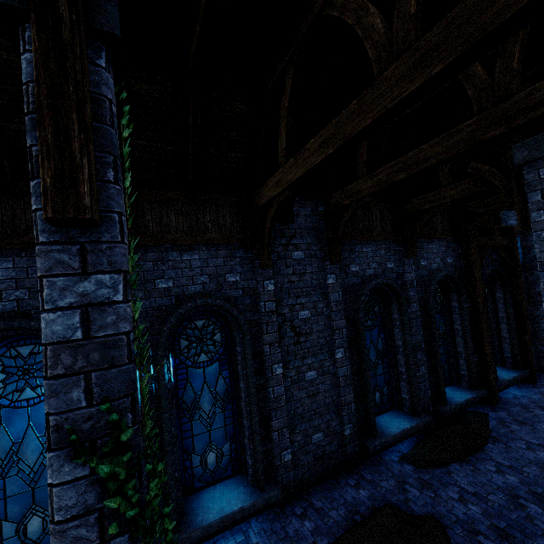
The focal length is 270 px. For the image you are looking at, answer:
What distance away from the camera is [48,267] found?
5.27 ft

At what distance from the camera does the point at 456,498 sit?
575 centimetres

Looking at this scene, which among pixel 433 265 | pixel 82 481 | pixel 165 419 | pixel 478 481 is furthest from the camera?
pixel 433 265

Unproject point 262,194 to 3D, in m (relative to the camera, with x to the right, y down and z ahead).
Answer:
(-0.21, -1.67, 5.83)

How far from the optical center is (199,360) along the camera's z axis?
5.98 m

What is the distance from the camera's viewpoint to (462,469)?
6.55 m

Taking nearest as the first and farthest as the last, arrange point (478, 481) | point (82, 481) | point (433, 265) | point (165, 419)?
point (82, 481) < point (165, 419) < point (478, 481) < point (433, 265)

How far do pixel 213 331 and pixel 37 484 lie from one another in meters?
3.84

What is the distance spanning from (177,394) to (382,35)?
6.69 metres

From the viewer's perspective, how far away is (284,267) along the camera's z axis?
21.9 feet

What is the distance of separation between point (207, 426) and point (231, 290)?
9.87 feet

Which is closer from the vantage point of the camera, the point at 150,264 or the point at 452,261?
the point at 150,264

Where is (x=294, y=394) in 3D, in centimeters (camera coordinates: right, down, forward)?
(54, 293, 648)

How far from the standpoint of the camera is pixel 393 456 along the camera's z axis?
7266 mm

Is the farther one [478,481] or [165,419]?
[478,481]

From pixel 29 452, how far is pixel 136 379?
191 inches

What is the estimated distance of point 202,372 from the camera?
5992mm

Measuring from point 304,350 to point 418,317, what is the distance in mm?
4242

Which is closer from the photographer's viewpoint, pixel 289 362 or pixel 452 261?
pixel 289 362

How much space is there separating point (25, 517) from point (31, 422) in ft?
4.93

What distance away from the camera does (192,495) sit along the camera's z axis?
567 centimetres

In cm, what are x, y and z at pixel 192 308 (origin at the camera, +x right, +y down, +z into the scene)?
(-158, 72, 539)

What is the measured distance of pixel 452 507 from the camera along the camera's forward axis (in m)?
5.56
